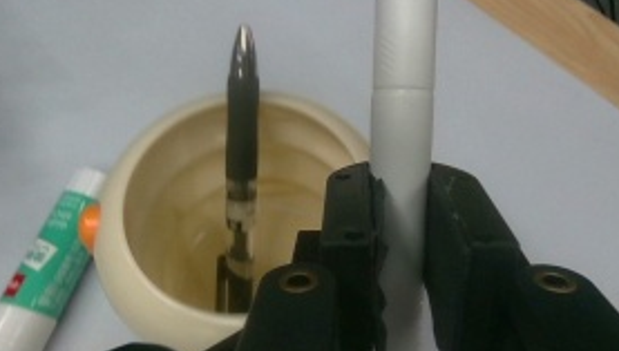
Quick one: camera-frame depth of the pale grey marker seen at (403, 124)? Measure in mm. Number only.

87

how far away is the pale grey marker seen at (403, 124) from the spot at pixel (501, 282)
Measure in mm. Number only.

32

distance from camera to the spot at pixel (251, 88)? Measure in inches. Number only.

6.6

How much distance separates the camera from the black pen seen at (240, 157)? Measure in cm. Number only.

17.6

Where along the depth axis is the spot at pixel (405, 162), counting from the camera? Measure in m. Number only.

0.090

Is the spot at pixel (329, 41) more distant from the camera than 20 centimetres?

Yes

